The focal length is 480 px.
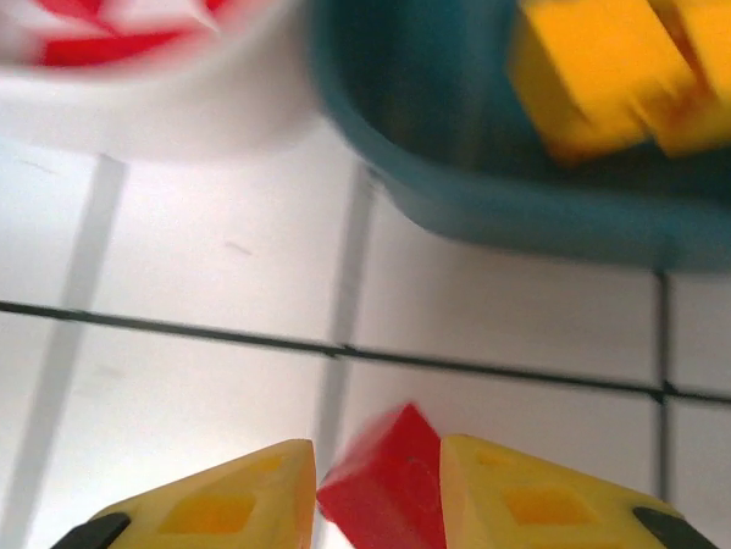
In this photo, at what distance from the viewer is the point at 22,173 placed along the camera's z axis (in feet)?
0.625

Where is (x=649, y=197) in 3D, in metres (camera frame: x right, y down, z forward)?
(0.092, -0.025, 0.155)

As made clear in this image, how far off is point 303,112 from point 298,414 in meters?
0.105

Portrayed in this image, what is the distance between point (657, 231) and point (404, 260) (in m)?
0.083

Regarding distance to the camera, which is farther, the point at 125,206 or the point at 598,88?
the point at 125,206

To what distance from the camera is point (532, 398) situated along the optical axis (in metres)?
0.147

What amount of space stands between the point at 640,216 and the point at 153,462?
0.156 m

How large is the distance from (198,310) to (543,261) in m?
0.118

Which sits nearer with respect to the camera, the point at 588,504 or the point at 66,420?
the point at 588,504

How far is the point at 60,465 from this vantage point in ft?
0.521

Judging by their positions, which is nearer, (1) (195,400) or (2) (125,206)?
(1) (195,400)

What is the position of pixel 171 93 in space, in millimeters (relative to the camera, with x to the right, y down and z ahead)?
(-49, -46, 121)

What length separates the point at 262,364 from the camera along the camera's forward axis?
0.523 ft

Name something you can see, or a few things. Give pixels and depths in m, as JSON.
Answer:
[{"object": "small red plastic brick", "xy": [387, 500], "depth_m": 0.108}, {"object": "white tiled table", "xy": [194, 244], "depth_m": 0.173}]

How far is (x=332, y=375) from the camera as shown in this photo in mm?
156

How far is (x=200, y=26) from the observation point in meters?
0.195

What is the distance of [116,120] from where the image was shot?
0.139 m

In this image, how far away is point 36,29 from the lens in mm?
205
